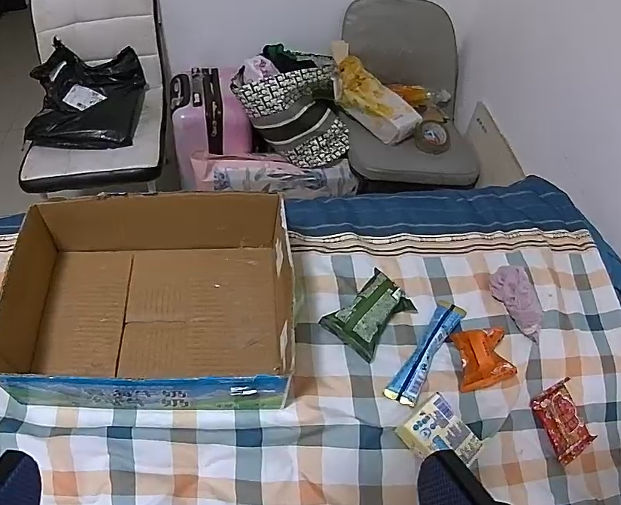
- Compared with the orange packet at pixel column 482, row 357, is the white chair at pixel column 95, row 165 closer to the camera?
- no
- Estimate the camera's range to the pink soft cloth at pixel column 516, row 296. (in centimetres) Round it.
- 65 centimetres
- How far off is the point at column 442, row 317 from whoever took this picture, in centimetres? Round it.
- 62 centimetres
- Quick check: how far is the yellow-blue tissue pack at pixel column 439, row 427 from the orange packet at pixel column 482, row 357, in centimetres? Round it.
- 12 centimetres
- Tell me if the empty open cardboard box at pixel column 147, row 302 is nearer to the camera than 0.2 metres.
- no
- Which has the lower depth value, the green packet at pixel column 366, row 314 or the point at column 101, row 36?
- the green packet at pixel column 366, row 314
